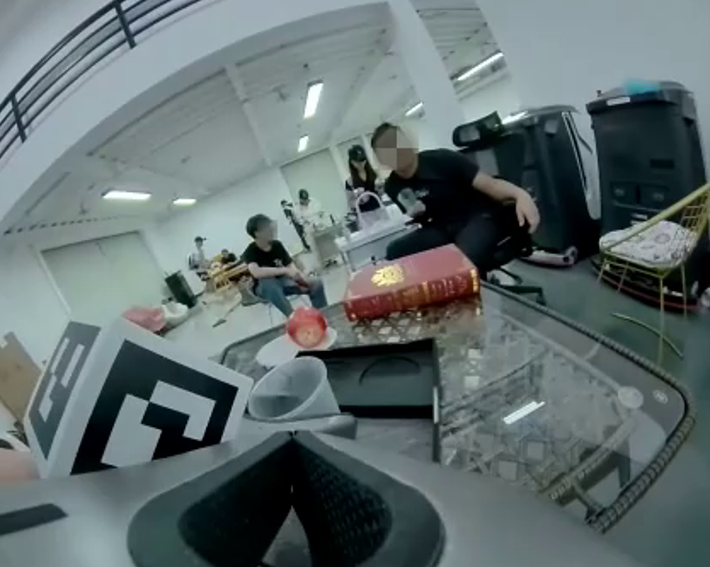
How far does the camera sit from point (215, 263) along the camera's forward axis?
199.08 inches

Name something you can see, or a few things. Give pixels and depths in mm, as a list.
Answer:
- cup (293, 394): 216 mm

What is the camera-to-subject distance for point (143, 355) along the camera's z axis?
0.220ft

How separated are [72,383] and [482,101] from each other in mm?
6611

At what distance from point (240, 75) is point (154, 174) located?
2420 millimetres

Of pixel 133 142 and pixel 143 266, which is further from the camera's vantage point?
pixel 143 266

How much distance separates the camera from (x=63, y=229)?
2.666 m

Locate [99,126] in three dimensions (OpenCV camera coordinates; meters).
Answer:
(-2.094, -1.472, 1.374)

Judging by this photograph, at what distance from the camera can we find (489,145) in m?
1.573

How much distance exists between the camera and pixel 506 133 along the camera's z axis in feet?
4.705

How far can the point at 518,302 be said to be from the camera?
444mm

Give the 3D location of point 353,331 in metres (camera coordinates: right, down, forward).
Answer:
(-0.002, 0.096, 0.521)

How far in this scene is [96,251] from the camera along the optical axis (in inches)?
136.08

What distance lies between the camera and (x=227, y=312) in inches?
165.90

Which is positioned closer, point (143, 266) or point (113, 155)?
point (113, 155)

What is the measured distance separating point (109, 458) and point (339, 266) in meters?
4.415

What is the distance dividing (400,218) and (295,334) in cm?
201.2

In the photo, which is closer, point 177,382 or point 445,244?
point 177,382
